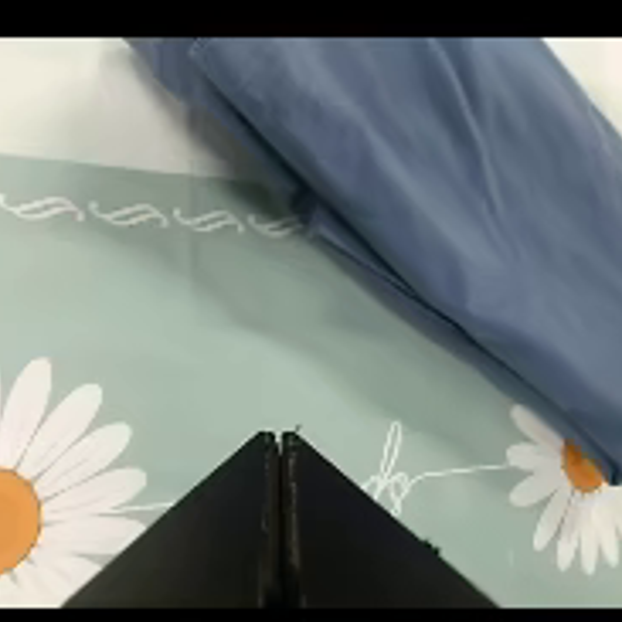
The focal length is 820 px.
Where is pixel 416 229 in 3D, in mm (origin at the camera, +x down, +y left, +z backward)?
(-37, -47, -369)

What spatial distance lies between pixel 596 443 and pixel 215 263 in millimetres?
237

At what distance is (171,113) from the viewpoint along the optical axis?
0.339 metres

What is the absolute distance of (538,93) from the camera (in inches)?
16.15

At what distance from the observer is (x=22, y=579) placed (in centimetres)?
28.9

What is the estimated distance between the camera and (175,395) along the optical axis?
0.327m

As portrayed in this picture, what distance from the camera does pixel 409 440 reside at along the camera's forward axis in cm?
38.6

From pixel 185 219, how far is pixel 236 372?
67 millimetres

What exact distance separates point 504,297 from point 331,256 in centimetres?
8.8

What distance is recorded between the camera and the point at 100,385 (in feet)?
1.023

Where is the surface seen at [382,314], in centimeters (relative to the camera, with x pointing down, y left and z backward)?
(0.2, -3.4, -38.6)

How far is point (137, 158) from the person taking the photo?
330 mm

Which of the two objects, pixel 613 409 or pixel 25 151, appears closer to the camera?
pixel 25 151

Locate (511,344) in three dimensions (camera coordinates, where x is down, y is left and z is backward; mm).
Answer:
(17, -98, -400)

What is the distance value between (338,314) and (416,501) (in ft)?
0.316

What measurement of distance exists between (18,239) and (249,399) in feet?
0.371

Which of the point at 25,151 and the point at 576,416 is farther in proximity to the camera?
the point at 576,416

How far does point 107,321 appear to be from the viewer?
12.44 inches

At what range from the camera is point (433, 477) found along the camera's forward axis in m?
0.390

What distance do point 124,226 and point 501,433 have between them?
217 millimetres
